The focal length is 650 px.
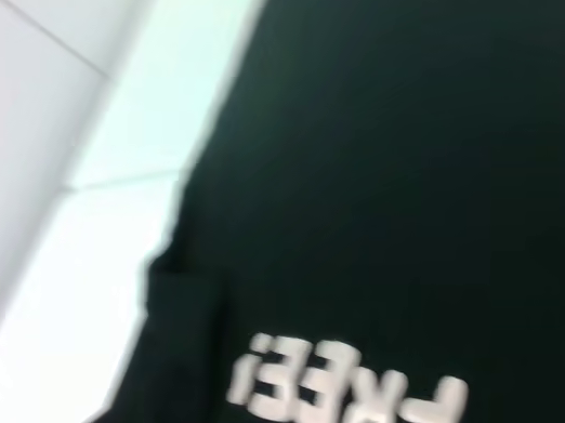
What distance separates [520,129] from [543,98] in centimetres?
2.2

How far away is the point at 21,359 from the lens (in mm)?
694

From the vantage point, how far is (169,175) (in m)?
0.666

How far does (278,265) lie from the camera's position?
0.479 metres

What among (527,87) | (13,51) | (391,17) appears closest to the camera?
(527,87)

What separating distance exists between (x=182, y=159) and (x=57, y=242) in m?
0.215

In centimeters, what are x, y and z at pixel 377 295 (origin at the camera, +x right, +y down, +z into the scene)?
(5.8, 5.2, 40.1)

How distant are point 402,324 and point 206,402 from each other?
161 millimetres

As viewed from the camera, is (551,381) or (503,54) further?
(503,54)

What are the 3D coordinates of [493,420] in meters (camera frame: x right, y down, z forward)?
(0.100, 0.099, 0.314)

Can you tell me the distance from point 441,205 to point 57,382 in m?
0.410

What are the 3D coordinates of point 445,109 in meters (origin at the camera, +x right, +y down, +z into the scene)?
(0.109, -0.068, 0.437)

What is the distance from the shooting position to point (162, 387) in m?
0.495

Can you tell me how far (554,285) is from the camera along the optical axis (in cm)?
32.6

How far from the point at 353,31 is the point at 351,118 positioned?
0.098 meters

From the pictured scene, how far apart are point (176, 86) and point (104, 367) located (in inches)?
13.16

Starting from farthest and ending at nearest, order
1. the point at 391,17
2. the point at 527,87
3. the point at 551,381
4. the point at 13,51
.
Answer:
the point at 13,51, the point at 391,17, the point at 527,87, the point at 551,381

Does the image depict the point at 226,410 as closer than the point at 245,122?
Yes

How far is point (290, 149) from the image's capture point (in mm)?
539

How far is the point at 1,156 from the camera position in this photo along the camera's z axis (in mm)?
848

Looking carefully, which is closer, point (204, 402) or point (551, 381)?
point (551, 381)

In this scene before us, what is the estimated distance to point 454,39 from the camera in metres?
0.464

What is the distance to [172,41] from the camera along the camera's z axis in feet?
2.719
